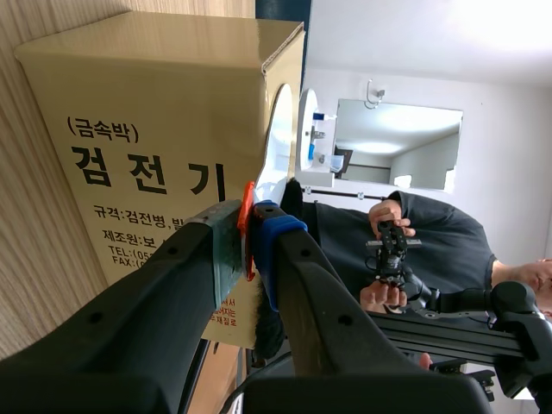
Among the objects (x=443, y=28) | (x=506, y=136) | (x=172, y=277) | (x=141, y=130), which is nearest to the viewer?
(x=172, y=277)

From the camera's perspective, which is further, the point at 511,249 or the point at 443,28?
the point at 511,249

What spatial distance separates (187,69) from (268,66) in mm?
30

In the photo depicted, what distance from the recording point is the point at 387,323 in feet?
2.741

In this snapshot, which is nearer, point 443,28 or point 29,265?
point 29,265

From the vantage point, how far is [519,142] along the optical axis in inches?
97.78

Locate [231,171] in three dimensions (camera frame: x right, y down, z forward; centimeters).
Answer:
(-2.1, -1.4, 14.6)

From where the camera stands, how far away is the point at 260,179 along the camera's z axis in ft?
0.475

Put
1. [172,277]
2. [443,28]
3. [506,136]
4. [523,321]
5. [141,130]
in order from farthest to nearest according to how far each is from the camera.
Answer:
[506,136] > [443,28] > [523,321] > [141,130] > [172,277]

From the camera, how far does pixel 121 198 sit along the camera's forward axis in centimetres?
17.2

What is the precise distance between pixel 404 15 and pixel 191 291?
219.0 centimetres

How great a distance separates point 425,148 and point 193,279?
3.202 meters

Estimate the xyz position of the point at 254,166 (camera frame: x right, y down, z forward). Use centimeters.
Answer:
(-1.1, -1.6, 14.2)

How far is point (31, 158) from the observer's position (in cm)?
15.2

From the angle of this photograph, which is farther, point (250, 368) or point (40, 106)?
point (250, 368)

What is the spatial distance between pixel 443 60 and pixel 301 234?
265.1cm

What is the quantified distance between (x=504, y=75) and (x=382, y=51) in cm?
90.2

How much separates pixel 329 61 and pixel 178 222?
2639 millimetres

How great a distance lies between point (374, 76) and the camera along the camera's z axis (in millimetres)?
2633

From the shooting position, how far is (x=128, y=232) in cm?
18.5

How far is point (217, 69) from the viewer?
0.398ft

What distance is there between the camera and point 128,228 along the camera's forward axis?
0.602 ft

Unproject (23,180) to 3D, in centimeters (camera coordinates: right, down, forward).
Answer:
(-11.6, -1.1, 15.0)
